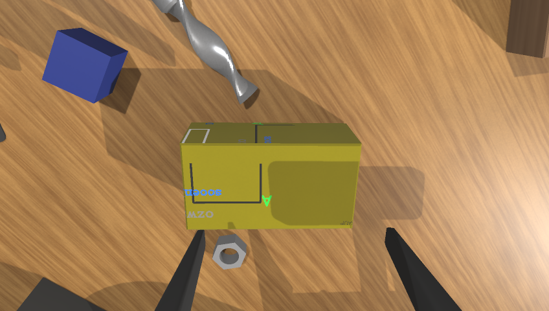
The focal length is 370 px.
Question: What is the distance between the camera and the point at (x=103, y=211)? Reply in plain English.
Answer: It's about 19.5 cm away.

Question: What is the distance between the camera and the cube located at (x=84, y=64)? Reply in plain English.
Answer: It's about 14.7 cm away.

Question: What is the distance between the camera and the box located at (x=269, y=175)? Reply in plain English.
Answer: It's about 15.7 cm away.

